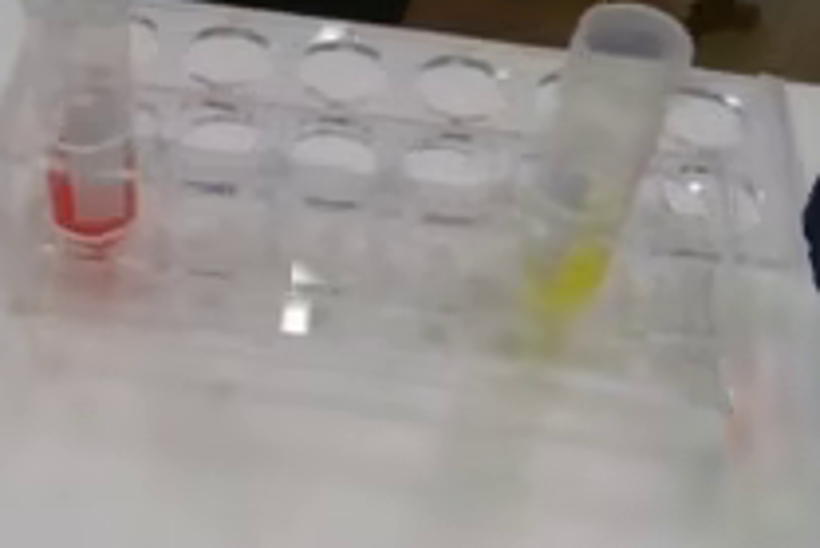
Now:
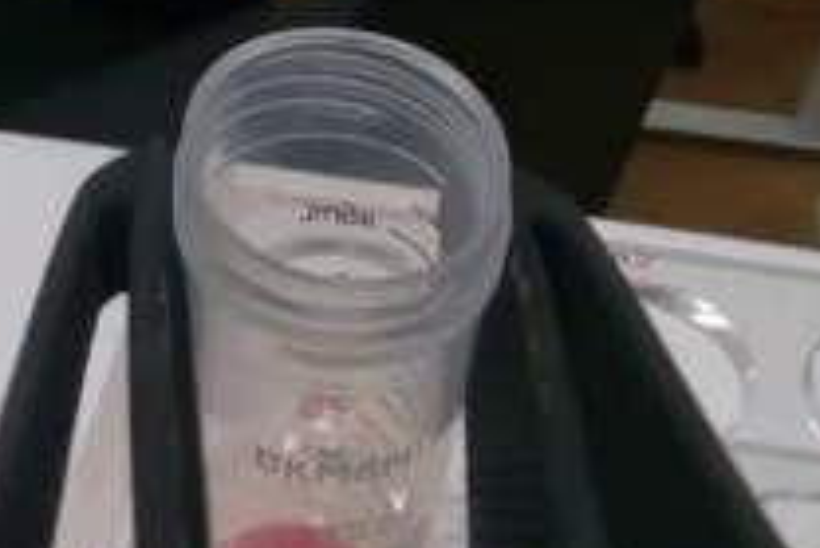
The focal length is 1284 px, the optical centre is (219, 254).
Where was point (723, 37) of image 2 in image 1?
out of view
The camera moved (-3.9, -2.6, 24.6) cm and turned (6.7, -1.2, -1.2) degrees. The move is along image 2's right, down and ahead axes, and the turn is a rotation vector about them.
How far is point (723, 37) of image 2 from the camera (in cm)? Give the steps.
In image 1: out of view, so can't triangulate
Estimated depth ≈ 178.0 cm
